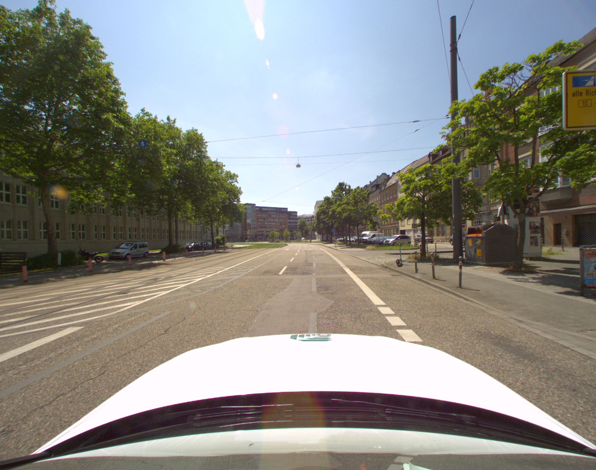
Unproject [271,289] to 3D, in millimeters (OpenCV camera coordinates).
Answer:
(-785, 1614, 7534)

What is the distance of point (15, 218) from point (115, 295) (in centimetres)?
2912

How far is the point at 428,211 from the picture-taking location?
45.7 feet

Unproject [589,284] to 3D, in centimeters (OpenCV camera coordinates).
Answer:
(672, 113, 555)

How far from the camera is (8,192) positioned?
83.6 ft

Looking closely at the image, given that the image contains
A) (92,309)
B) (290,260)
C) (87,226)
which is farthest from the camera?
(87,226)

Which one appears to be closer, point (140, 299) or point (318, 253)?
point (140, 299)

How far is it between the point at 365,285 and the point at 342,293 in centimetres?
127

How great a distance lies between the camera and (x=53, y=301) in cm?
686

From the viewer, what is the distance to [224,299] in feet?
21.2

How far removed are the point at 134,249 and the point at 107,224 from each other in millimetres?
14870

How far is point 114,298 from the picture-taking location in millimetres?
6851

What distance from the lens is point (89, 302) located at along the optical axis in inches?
260

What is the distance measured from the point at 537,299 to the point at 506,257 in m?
6.06

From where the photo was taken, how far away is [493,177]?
28.3 feet

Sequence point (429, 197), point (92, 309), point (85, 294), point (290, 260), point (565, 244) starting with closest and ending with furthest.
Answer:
point (92, 309)
point (85, 294)
point (429, 197)
point (290, 260)
point (565, 244)

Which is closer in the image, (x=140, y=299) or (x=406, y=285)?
(x=140, y=299)

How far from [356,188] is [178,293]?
32.4m

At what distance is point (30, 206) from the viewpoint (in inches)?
1067

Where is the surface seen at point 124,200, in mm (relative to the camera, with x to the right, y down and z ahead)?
(-20336, -4064, 30609)

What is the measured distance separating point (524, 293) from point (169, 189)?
28180mm

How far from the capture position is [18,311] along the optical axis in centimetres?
595

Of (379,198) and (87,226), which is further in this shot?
(379,198)
